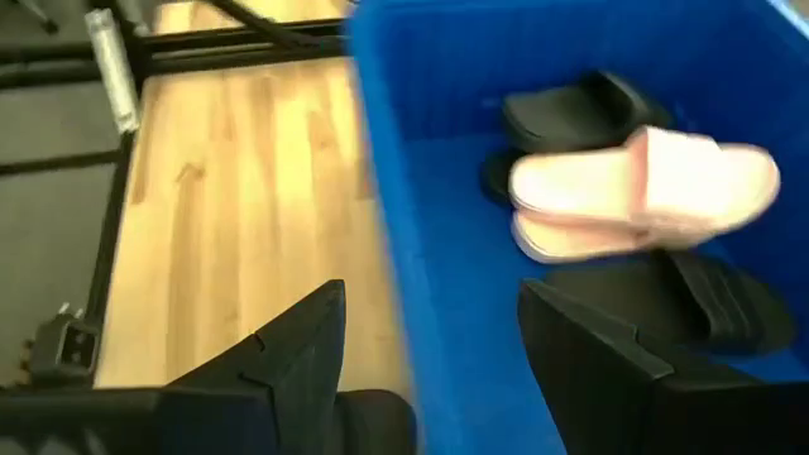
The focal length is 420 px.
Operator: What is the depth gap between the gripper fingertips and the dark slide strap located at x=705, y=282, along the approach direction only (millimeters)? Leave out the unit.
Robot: 282
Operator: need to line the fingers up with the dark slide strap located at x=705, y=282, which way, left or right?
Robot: right
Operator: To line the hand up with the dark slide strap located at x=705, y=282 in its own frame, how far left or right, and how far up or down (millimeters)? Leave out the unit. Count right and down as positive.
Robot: (304, 145)
